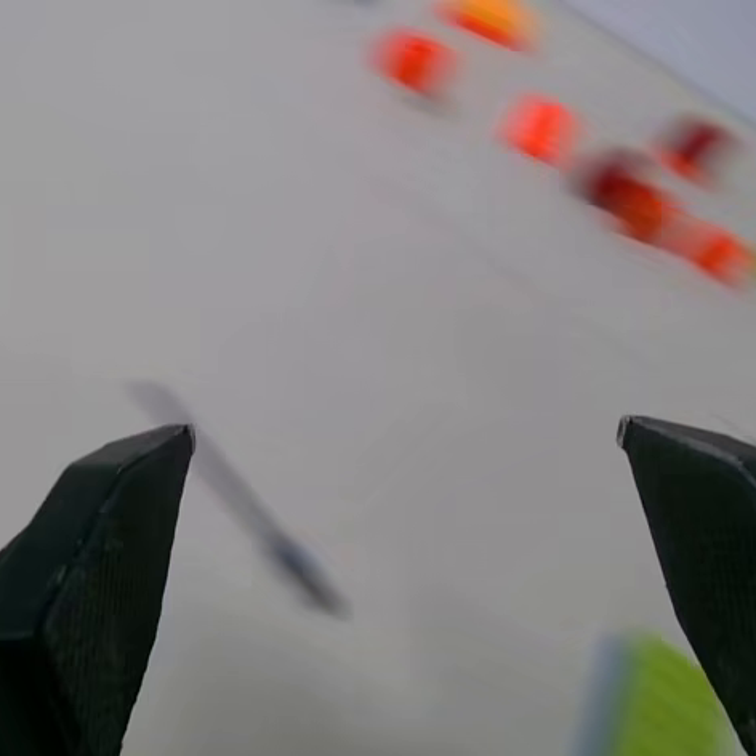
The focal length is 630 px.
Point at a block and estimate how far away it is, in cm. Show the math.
Pixel: (537, 128)
Edge pixels: (509, 115), (573, 141)
Size in the image = √((573 − 509)² + (141 − 115)²) = 69 px
Actual size ≈ 4.9 cm
Distance = focal length × actual size / size in the image = 630 × 4.9 / 69 = 44.7 cm
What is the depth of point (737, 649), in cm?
7.2
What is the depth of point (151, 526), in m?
0.083
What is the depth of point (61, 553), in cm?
6.3
